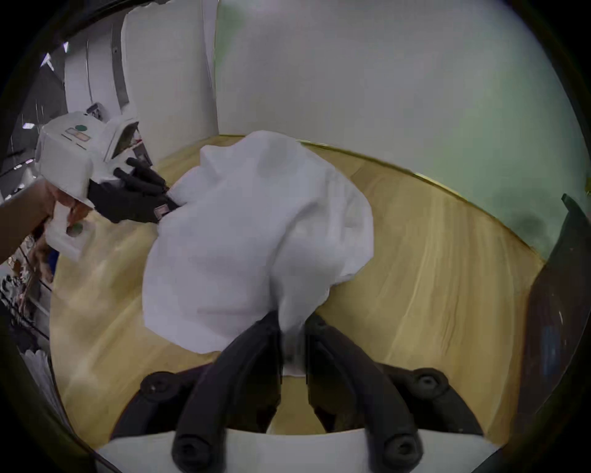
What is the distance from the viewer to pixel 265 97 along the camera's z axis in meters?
0.362

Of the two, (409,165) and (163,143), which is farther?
(163,143)

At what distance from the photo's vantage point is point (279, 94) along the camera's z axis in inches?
13.33

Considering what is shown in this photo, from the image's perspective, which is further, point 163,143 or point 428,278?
point 163,143

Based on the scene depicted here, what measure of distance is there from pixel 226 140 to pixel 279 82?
0.821 ft

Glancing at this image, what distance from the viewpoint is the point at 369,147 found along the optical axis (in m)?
0.301

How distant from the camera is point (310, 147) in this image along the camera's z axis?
36.5 centimetres

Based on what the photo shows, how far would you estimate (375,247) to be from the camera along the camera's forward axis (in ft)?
0.544

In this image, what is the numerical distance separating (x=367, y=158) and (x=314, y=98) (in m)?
0.177

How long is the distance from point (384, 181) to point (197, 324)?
0.306m

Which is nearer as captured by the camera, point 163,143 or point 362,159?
point 362,159

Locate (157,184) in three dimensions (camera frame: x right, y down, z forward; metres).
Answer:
(-0.164, -0.062, 0.161)

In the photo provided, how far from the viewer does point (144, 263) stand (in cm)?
15.9

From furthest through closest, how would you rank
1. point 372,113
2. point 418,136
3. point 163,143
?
point 163,143, point 372,113, point 418,136

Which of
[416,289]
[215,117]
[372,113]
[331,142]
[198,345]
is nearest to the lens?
[198,345]

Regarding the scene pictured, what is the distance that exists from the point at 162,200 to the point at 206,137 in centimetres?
57.7

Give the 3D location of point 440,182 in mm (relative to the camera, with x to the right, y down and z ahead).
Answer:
(272, -102, 244)

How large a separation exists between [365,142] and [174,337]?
41.2 cm

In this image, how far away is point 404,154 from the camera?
0.266 metres

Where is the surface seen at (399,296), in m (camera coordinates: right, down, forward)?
(0.089, 0.051, 0.128)

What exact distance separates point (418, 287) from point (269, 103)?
49.4 centimetres

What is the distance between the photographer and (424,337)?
10.0cm

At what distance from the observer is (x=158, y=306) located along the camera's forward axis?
11.7cm
